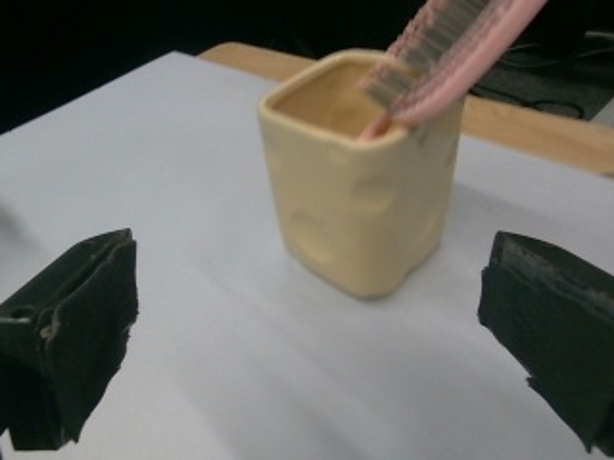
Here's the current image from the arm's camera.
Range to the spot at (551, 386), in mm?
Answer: 78
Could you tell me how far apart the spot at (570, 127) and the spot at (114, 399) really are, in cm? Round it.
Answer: 41
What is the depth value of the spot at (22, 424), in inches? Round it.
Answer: 2
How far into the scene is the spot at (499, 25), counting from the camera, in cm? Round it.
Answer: 13
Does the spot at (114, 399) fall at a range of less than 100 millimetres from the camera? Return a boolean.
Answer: false
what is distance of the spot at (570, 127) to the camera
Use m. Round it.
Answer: 0.38
